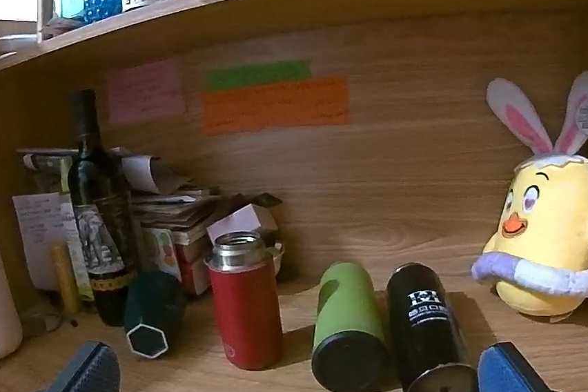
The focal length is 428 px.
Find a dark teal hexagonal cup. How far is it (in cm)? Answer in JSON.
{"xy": [152, 315], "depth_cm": 42.5}
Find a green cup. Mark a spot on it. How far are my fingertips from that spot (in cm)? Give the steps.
Where the fingertips would meet: at (300, 344), depth: about 12.9 cm
Green cup: at (348, 330), depth: about 33.9 cm
Forward = object depth - fingertip depth = 33.9 - 12.9 = 21.0 cm
Right of the fingertips: about 4.1 cm
Down from the fingertips: about 4.8 cm
Distance = sqrt(forward^2 + right^2 + down^2) = sqrt(21.0^2 + 4.1^2 + 4.8^2) = 21.9 cm
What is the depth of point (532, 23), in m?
0.43
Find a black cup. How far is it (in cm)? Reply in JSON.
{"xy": [433, 346], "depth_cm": 30.6}
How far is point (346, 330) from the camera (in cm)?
33.9
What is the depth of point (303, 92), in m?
0.55
